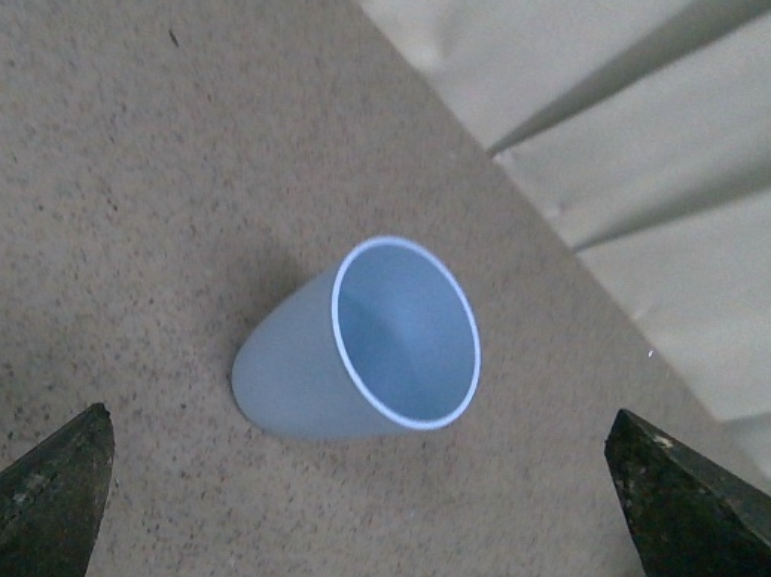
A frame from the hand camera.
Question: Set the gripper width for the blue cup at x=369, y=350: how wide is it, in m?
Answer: 0.071 m

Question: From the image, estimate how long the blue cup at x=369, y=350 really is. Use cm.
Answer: 10.6 cm

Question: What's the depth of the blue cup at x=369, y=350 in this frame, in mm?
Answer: 295 mm

